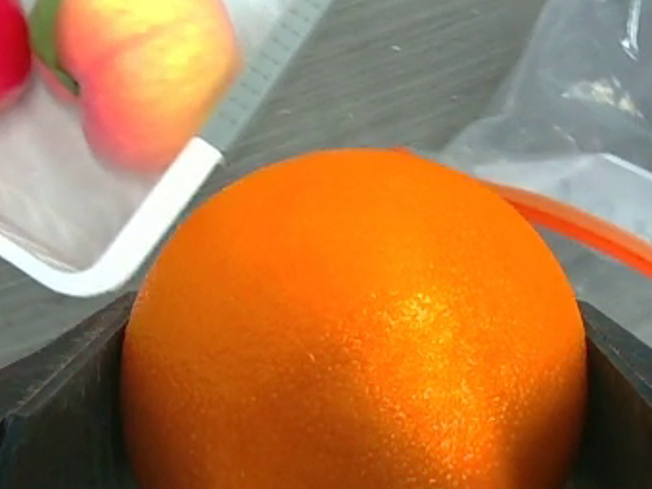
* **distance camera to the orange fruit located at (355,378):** 9.8 cm
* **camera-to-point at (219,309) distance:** 10.5 cm
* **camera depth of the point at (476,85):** 35.0 cm
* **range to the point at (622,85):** 35.6 cm
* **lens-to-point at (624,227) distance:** 23.5 cm
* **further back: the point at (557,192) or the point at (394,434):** the point at (557,192)
